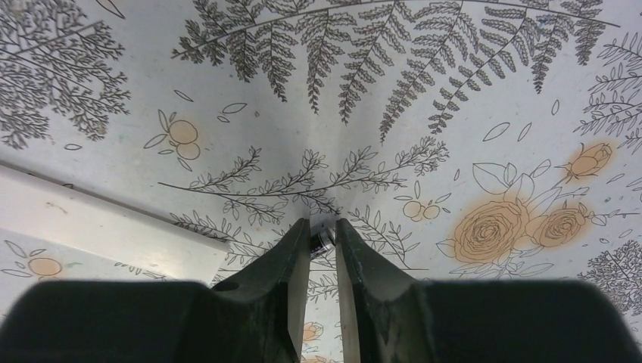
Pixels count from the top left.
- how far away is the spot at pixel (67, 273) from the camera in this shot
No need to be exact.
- 6in.
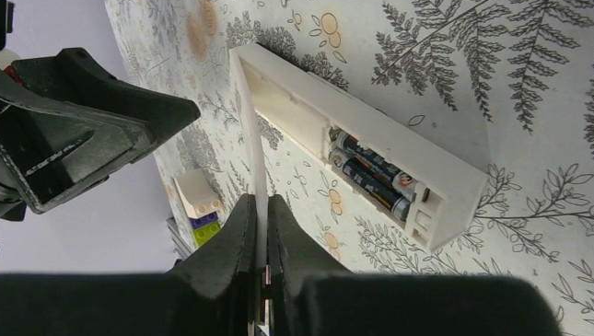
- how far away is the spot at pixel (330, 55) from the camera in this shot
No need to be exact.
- 7in.
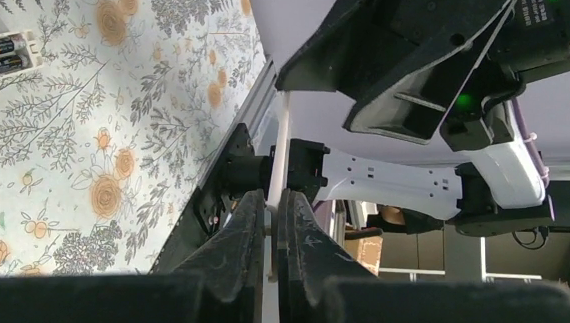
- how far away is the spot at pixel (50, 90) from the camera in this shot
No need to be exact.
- 14in.
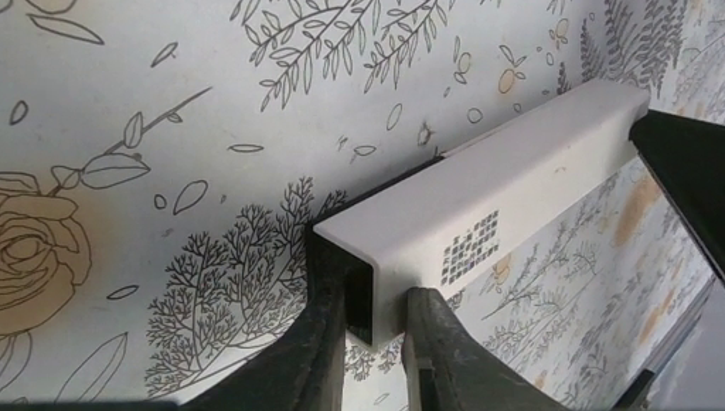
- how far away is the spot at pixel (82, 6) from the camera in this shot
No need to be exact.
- 4in.
